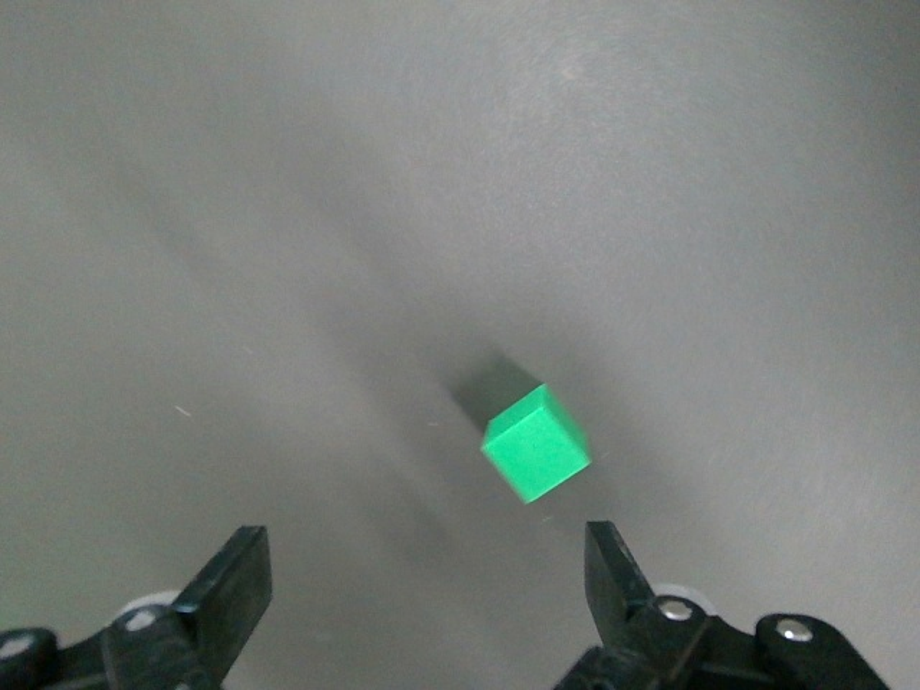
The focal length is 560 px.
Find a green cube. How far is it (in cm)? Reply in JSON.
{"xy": [535, 444], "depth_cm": 24.7}
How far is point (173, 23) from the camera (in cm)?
25.3
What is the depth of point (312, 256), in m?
0.273
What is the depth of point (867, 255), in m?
0.242
